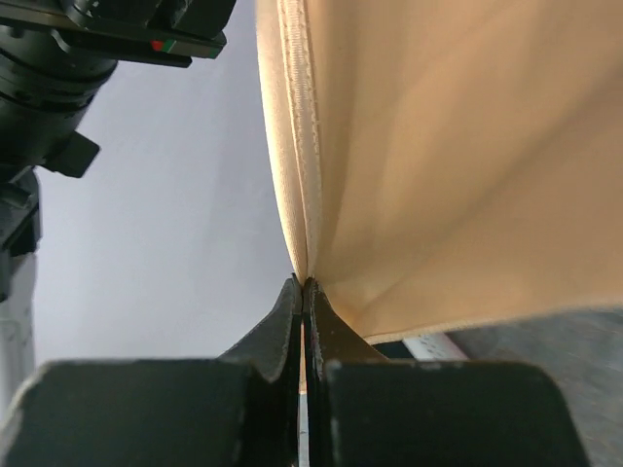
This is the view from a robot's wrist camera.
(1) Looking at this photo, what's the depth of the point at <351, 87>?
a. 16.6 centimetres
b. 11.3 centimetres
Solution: b.
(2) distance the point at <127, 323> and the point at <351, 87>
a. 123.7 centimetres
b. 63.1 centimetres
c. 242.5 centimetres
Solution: b.
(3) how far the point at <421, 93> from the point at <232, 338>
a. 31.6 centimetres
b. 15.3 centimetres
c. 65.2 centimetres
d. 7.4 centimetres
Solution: c.
